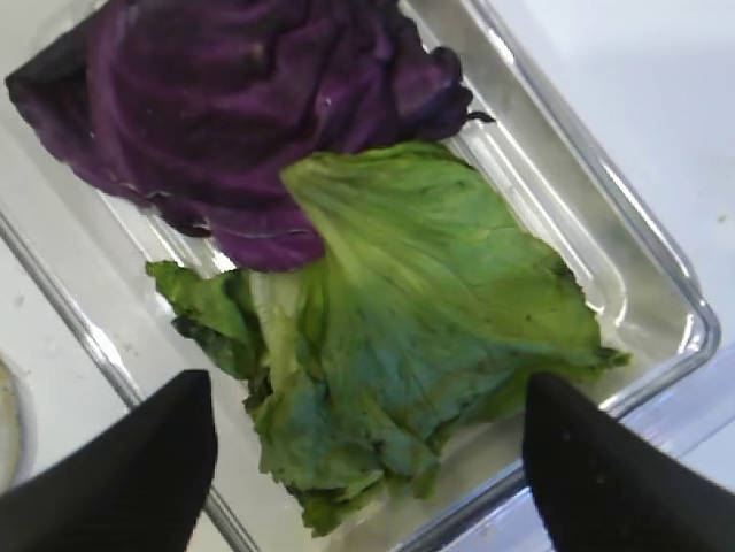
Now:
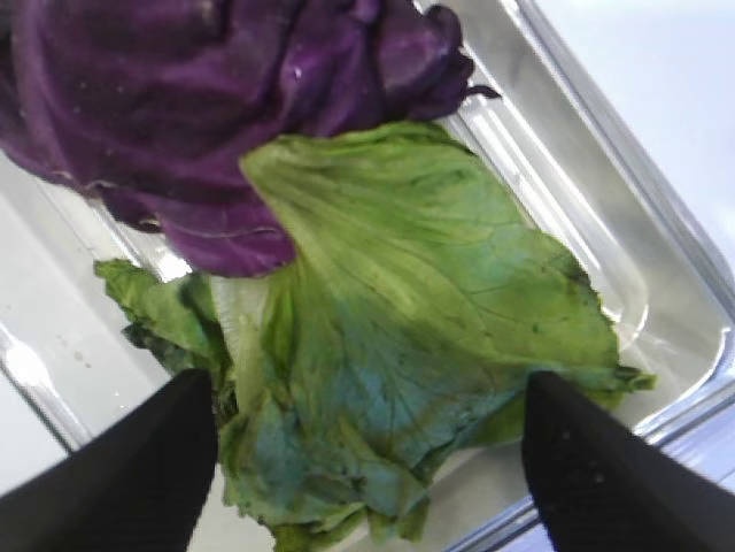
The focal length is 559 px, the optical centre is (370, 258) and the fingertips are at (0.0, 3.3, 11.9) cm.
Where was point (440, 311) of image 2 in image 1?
[446, 299]
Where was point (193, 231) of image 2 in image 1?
[238, 233]
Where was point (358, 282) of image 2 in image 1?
[377, 274]
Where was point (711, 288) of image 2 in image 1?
[676, 283]
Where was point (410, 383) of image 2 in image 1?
[422, 362]
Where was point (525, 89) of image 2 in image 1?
[515, 115]
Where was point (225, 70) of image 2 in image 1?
[270, 99]
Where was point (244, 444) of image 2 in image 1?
[279, 415]
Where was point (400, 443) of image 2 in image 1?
[413, 417]
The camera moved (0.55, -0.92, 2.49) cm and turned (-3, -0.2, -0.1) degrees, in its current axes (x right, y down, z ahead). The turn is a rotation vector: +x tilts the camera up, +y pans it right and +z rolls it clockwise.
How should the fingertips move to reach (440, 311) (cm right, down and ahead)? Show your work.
In image 1: (446, 299)
Lens distortion: small
With the camera's turn undone = (446, 299) rotated by (3, 0.2, 0.1) degrees = (448, 270)
Shift in y = 270 - 311 = -41 px
Pixels from centre = 270 - 258 = 12 px
Depth = (focal length * move down - pixels from centre * move ahead) / shift = (559 * (-0.92) - 12 * 2.49) / (-41) = (-514.28 - 29.88) / (-41) = -544.16 / (-41) = 13.3 cm
Right of the camera = (x - centre x) * depth / focal length = (440 - 370) * 13.3 / 559 = 1.7 cm
Down from the camera = (y - centre y) * depth / focal length = (311 - 258) * 13.3 / 559 = 1.3 cm
Offset = (right, down, depth) - fingertips = (1.7, 1.3, 13.3) - (0.0, 3.3, 11.9) = (1.7, -2.0, 1.4) cm
If I closed now, would that point be between the fingertips? no
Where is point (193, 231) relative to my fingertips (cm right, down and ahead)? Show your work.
In image 1: (238, 233)
Lens distortion: small
With the camera's turn undone = (238, 233) rotated by (3, 0.2, 0.1) degrees = (240, 203)
Shift in x = 240 - 193 = 47 px
Pixels from centre = 240 - 370 = -130 px
Depth = (focal length * move right - pixels from centre * move ahead) / shift = (559 * 0.55 - (-130) * 2.49) / 47 = (307.45 - (-323.7)) / 47 = 631.15 / 47 = 13.4 cm
Right of the camera = (x - centre x) * depth / focal length = (193 - 370) * 13.4 / 559 = -4.2 cm
Down from the camera = (y - centre y) * depth / focal length = (231 - 258) * 13.4 / 559 = -0.6 cm
Offset = (right, down, depth) - fingertips = (-4.2, -0.6, 13.4) - (0.0, 3.3, 11.9) = (-4.2, -3.9, 1.5) cm
If I closed now, would that point be between the fingertips? no
